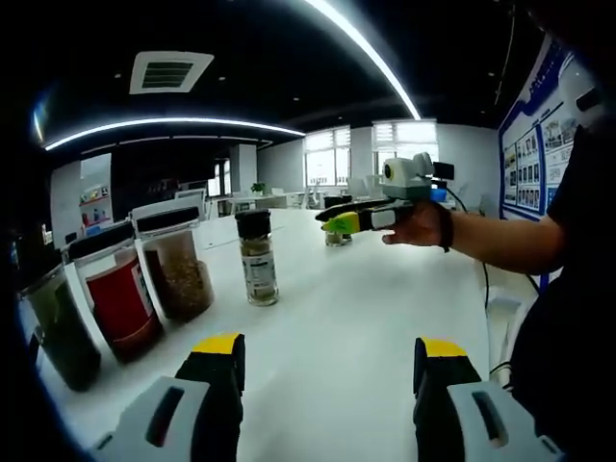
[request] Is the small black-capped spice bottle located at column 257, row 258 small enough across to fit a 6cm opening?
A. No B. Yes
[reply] B.
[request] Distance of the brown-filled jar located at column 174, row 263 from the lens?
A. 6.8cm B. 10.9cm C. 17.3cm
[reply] C.
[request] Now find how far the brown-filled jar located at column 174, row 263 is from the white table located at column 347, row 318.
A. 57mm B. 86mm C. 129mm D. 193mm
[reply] D.
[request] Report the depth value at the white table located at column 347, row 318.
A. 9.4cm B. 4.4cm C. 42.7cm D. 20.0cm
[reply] D.
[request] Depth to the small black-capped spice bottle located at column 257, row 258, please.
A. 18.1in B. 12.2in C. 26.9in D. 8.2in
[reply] D.
